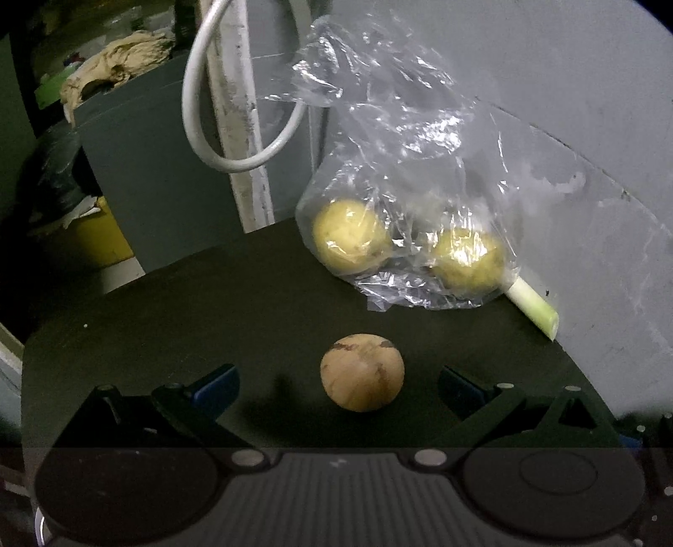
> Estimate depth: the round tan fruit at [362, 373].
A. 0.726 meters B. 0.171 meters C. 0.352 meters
B.
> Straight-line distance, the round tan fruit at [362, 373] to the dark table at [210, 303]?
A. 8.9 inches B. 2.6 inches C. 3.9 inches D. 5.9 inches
D.
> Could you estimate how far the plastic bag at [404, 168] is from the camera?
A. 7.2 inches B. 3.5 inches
A.
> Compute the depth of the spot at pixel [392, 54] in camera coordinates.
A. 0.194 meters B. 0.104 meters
A.
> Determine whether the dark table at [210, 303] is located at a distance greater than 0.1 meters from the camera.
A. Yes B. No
A.
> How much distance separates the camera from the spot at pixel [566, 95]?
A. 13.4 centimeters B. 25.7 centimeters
A.
